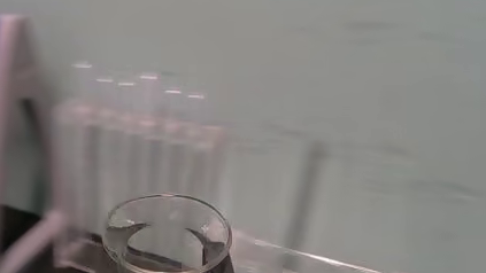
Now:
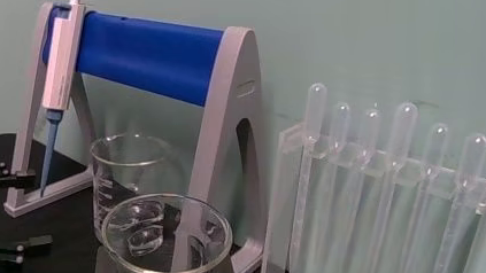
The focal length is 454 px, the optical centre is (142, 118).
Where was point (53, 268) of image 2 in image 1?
out of view
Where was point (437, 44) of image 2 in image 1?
[171, 25]
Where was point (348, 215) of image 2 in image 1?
[127, 172]
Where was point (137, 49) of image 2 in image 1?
out of view
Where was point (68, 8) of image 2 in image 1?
out of view
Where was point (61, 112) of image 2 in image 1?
out of view
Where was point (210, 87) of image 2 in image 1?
out of view
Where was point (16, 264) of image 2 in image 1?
out of view
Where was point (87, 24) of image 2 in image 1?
out of view
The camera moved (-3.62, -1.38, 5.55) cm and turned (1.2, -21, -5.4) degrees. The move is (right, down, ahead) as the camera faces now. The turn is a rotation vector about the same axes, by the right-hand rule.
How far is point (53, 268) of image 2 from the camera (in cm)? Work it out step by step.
Same point in image 1: out of view, so can't triangulate
Depth by eye ≈ 49.7 cm
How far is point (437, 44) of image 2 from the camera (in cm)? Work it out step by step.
Same point in image 1: (171, 25)
Lens distortion: small
Without the rotation = (171, 25) rotated by (-1.2, 21, 5.4) degrees = (359, 38)
Parallax in x = 359 − 437 = -78 px
Pixels from centre = 359 − 142 = 217 px
Depth = (focal length × move right − pixels from centre × move ahead) ÷ parallax = (454 × (-3.62) − 217 × 5.55) ÷ (-78) = (-1643.48 − 1204.35) ÷ (-78) = -2847.83 ÷ (-78) = 36.5 cm
